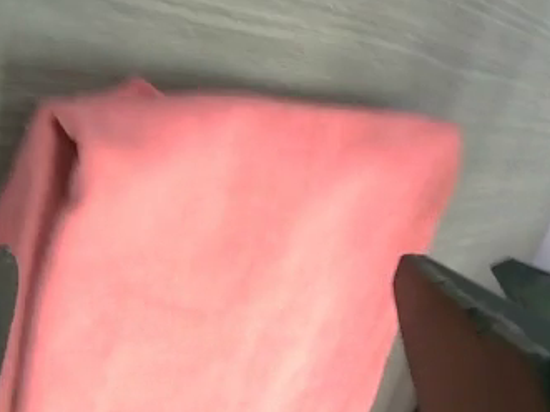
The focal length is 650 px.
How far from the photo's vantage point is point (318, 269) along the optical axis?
0.981 feet

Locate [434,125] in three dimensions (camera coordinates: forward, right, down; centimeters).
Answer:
(33.1, 7.9, -4.1)

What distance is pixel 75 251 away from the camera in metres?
0.184

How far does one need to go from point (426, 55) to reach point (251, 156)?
0.164 m

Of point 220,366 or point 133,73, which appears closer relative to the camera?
point 133,73

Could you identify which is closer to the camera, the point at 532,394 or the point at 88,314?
the point at 532,394

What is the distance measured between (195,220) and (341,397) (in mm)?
195

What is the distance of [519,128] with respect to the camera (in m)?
0.512

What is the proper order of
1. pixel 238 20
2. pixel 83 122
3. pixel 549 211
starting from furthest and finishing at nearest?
pixel 549 211
pixel 238 20
pixel 83 122

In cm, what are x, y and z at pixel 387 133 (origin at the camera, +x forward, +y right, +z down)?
(30.4, 5.1, -3.3)

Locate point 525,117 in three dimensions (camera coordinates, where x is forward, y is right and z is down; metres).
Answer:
(0.510, 0.191, -0.068)

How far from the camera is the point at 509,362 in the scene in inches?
3.76

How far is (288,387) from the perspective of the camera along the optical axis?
32.4cm

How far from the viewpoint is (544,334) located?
9.6 cm

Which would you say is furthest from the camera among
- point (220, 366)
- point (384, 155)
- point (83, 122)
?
point (384, 155)

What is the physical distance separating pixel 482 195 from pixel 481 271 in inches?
4.23

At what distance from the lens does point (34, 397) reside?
0.662 ft

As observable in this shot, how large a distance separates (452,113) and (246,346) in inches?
8.38

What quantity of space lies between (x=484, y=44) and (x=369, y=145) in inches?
6.16

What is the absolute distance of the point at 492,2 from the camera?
0.388 m

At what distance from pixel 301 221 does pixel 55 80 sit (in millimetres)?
121

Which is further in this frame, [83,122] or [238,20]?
[238,20]

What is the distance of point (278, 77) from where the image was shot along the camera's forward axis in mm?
271
